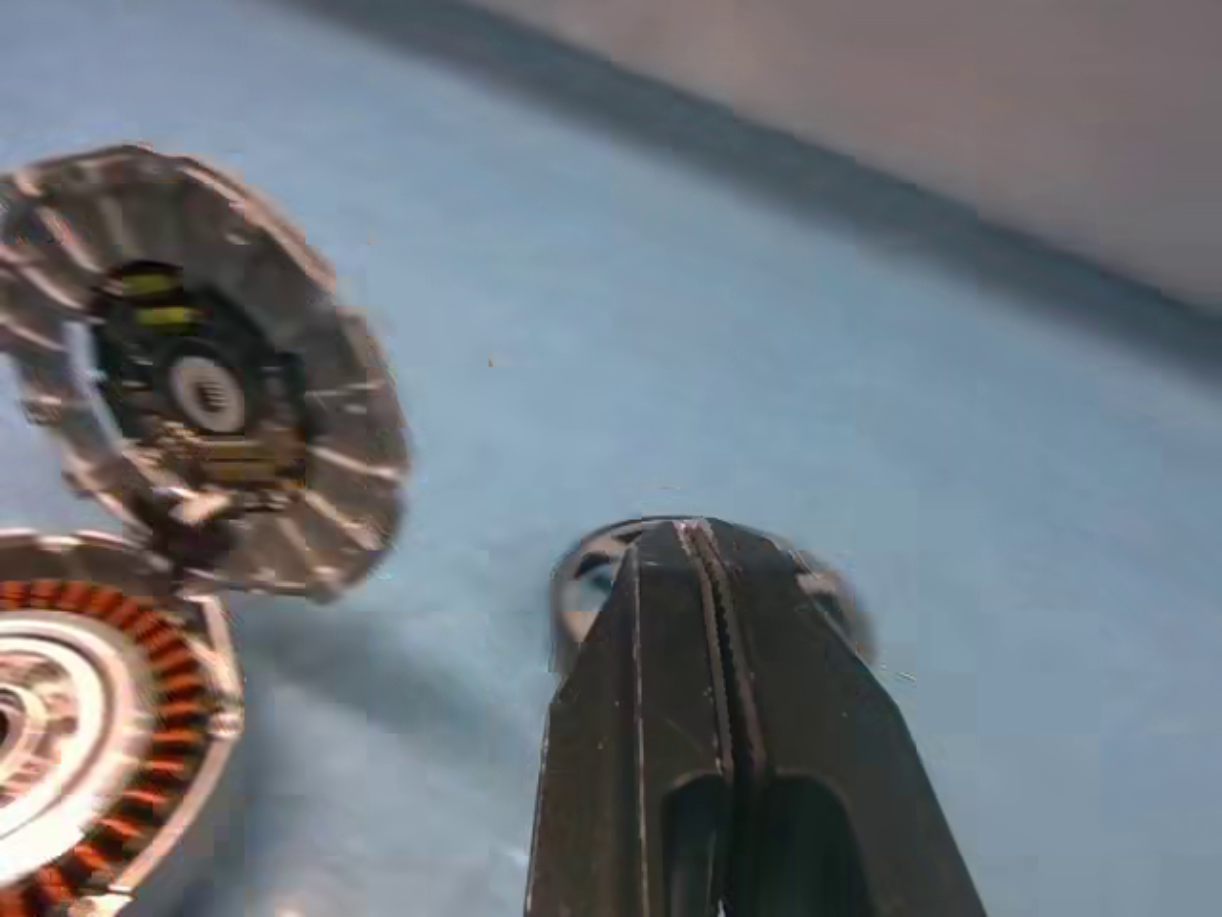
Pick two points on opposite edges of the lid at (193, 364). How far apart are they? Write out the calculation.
Actual size ≈ 9.0 cm
Opposite edges: (65, 158), (336, 592)
Size in pixels = √((336 - 65)² + (592 - 158)²) = 512 px
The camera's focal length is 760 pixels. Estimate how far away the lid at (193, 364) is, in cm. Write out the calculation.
Depth = focal length × actual size / size in pixels = 760 × 9.0 / 512 = 13.4 cm
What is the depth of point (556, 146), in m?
0.46
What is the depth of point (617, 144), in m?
0.47
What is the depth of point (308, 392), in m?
0.14
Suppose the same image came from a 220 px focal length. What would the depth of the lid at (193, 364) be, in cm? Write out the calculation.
Depth = focal length × actual size / size in pixels = 220 × 9.0 / 512 = 3.9 cm
